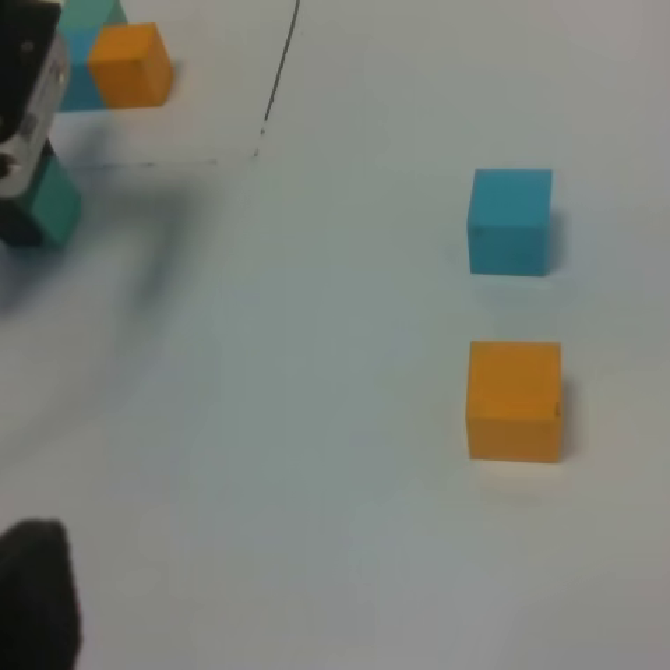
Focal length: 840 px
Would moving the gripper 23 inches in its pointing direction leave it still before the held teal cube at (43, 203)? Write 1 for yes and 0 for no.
0
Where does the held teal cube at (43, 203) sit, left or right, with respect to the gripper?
left
